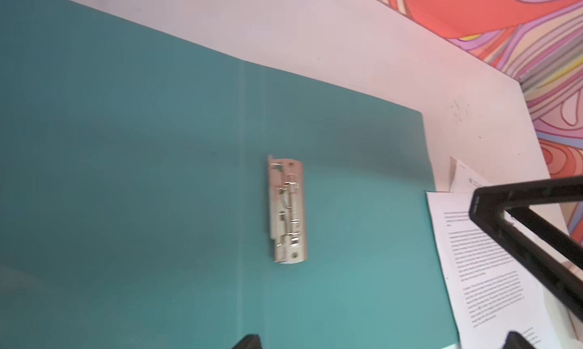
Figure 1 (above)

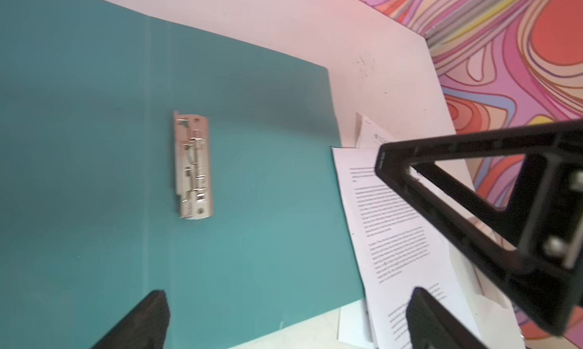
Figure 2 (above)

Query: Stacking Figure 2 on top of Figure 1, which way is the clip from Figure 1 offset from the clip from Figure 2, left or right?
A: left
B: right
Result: B
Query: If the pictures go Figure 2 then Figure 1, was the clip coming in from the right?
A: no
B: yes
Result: A
